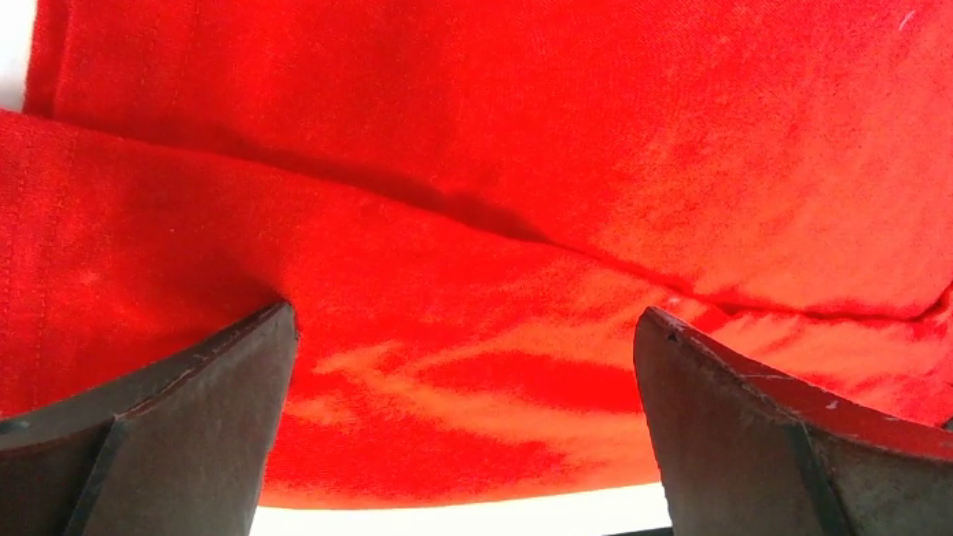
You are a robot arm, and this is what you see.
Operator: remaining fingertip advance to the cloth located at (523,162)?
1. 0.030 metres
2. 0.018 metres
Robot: 1.
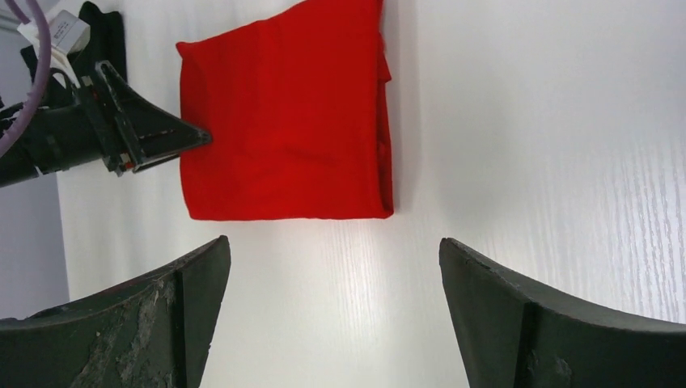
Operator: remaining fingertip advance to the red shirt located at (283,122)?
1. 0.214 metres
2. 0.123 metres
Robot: 1.
